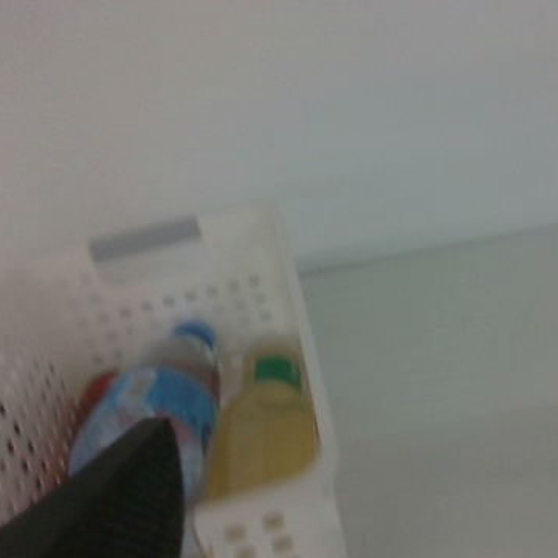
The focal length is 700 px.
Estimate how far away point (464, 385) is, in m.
0.498
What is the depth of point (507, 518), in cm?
39.8
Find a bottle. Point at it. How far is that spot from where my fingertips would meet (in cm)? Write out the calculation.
Where the fingertips would meet: at (397, 461), depth ≈ 11.9 cm
Bottle: at (168, 386), depth ≈ 39.0 cm
Forward = object depth − fingertip depth = 39.0 − 11.9 = 27.1 cm
Right of the fingertips ≈ -11.8 cm
Down from the fingertips ≈ 2.9 cm
Straight-line distance = √(forward² + right² + down²) = √(27.1² + (-11.8)² + 2.9²) = 29.7 cm
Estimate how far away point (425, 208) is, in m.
0.640
